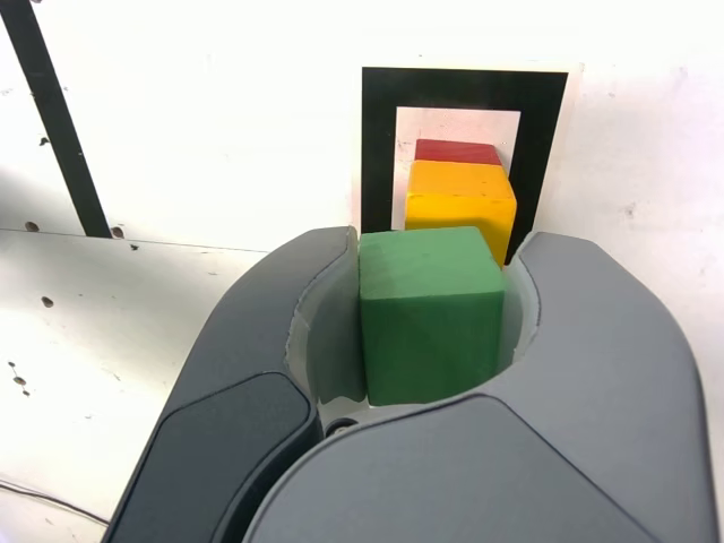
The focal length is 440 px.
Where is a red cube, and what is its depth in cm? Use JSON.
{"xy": [457, 149], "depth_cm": 21.7}
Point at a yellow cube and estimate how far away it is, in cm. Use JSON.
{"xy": [459, 210], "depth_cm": 16.3}
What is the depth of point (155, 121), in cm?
24.7
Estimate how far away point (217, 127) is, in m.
0.244
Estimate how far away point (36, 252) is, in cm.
31.2
